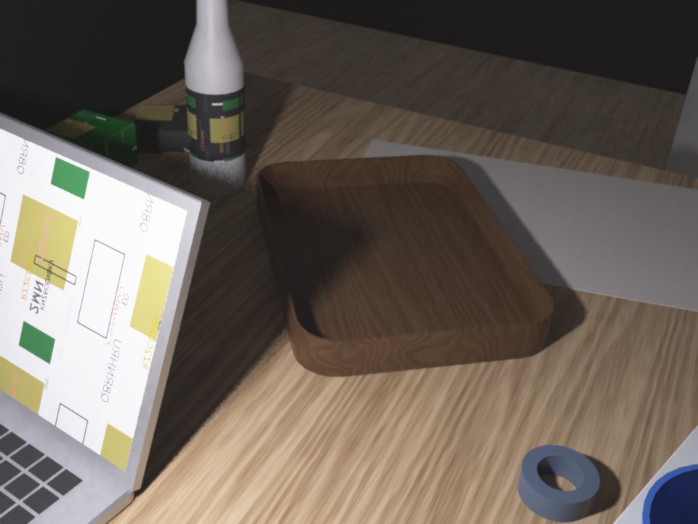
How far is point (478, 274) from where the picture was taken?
2.675 ft

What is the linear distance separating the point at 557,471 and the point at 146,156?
1.972 feet

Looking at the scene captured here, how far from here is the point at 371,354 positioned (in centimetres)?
68.0

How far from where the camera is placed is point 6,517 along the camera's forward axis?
54.1cm

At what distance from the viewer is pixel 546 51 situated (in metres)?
3.990

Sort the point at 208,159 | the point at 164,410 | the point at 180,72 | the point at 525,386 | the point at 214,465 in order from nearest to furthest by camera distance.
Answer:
the point at 214,465 → the point at 164,410 → the point at 525,386 → the point at 208,159 → the point at 180,72

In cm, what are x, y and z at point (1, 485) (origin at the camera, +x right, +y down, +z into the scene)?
(-22.7, 14.6, 56.2)

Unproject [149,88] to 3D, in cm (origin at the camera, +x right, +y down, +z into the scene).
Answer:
(-26.4, -22.9, 113.8)

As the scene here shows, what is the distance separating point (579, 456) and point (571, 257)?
0.294 meters

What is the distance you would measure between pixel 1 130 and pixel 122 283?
6.00 inches

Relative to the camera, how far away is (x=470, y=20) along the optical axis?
4082mm

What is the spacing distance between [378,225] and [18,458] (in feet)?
1.402

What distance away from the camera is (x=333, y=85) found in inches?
144.92

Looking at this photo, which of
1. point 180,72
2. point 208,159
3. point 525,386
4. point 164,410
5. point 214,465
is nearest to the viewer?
point 214,465

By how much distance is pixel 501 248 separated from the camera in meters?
0.829

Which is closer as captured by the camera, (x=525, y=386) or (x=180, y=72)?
(x=525, y=386)

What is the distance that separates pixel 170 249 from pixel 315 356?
7.35 inches

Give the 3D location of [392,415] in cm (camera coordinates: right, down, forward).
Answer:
(3.3, 11.7, 65.5)

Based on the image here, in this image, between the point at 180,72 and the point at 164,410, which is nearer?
the point at 164,410

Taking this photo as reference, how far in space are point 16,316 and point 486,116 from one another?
10.029ft

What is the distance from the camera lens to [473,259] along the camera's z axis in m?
0.836

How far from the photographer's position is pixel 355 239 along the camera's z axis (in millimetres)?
855
